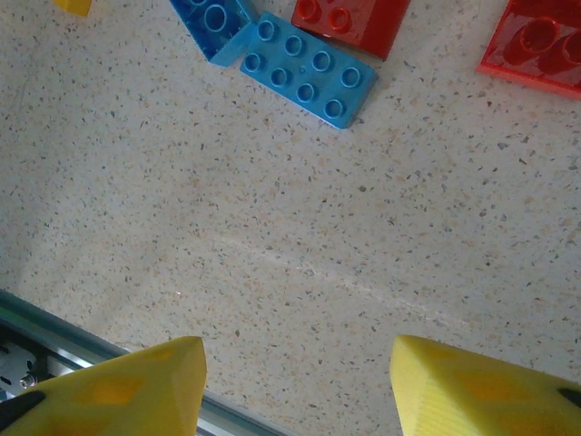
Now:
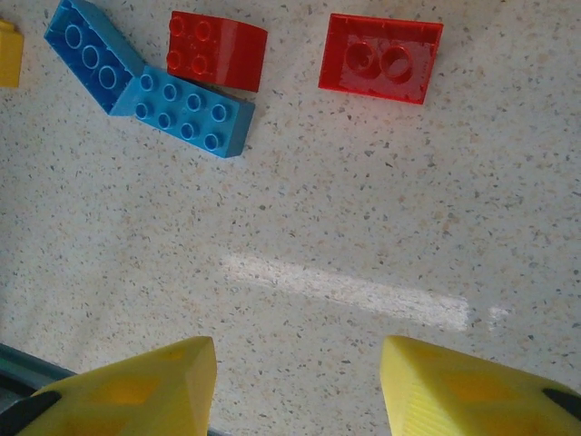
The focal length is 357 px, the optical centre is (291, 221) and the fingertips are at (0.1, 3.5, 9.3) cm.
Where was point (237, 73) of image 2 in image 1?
[376, 35]
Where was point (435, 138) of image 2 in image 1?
out of view
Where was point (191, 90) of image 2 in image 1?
[318, 46]
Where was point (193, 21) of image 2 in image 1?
out of view
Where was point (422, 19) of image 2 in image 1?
out of view
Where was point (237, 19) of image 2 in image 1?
out of view
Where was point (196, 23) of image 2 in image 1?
out of view
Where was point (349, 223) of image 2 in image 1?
[460, 218]
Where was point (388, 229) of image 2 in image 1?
[504, 230]
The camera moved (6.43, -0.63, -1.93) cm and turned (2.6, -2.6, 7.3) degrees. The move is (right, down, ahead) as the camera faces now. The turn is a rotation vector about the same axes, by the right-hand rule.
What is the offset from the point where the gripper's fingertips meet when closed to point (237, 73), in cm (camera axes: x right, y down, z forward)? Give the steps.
In image 1: (376, 35)
Lens distortion: small
Without the rotation = (376, 35) rotated by (-2.6, 2.6, -7.3) degrees = (368, 43)
Disparity in x = 368 − 237 = 131 px
Pixels from centre = 368 − 291 = 77 px
Depth = (focal length × move right − pixels from centre × move ahead) ÷ disparity = (357 × 6.43 − 77 × (-1.93)) ÷ 131 = (2295.51 − (-148.61)) ÷ 131 = 2444.12 ÷ 131 = 18.7 cm
Right of the camera = (x − centre x) × depth ÷ focal length = (237 − 291) × 18.7 ÷ 357 = -2.8 cm
Down from the camera = (y − centre y) × depth ÷ focal length = (73 − 221) × 18.7 ÷ 357 = -7.8 cm
From the fingertips = (right, down, depth) − fingertips = (-2.8, -7.8, 18.7) − (0.1, 3.5, 9.3) = (-2.9, -11.3, 9.4) cm
Is that point where the fingertips would close? no
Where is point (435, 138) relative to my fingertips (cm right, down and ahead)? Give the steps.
In image 1: out of view, so can't triangulate
Depth ≈ 17.5 cm
Right of the camera = (x − centre x) × depth ÷ focal length = (435 − 291) × 17.5 ÷ 357 = 7.1 cm
Down from the camera = (y − centre y) × depth ÷ focal length = (138 − 221) × 17.5 ÷ 357 = -4.1 cm
From the fingertips = (right, down, depth) − fingertips = (7.1, -4.1, 17.5) − (0.1, 3.5, 9.3) = (7.0, -7.6, 8.2) cm
Is that point where the fingertips would close? no
